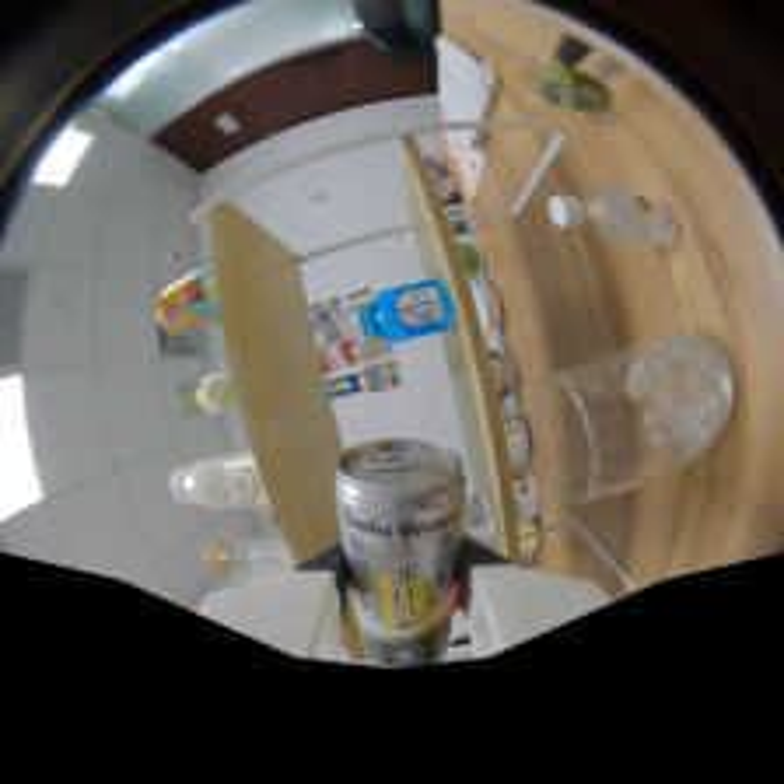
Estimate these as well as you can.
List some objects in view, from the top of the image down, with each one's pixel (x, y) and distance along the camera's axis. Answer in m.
1. green jar: [474, 260]; 0.588 m
2. colorful snack can: [187, 306]; 0.220 m
3. blue bottle: [414, 309]; 0.202 m
4. white plastic bottle: [225, 481]; 0.234 m

